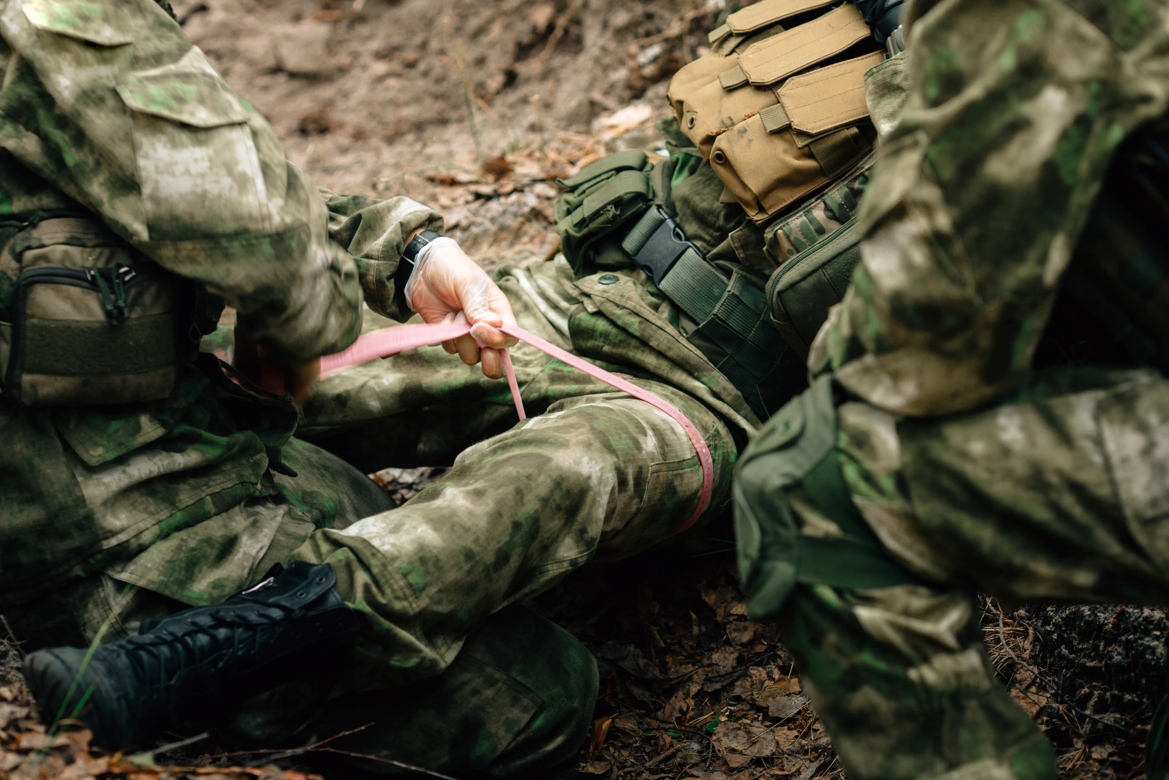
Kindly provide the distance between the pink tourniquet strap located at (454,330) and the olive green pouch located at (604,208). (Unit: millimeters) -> Estimated: 240 millimeters.
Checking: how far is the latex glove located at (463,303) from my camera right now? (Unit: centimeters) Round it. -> Approximately 109 centimeters.
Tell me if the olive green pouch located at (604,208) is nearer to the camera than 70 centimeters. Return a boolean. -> false
